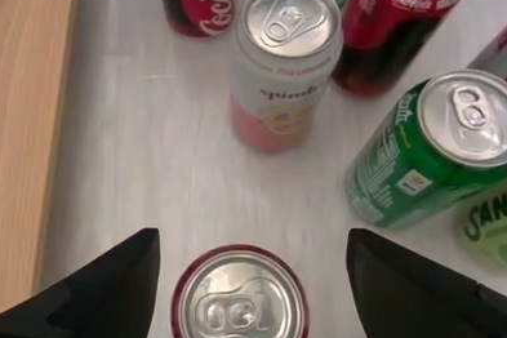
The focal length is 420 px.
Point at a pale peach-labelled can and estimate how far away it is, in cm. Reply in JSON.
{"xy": [289, 29], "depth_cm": 23.0}
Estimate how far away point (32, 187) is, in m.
0.288
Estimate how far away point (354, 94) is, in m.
0.352
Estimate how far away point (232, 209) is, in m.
0.323
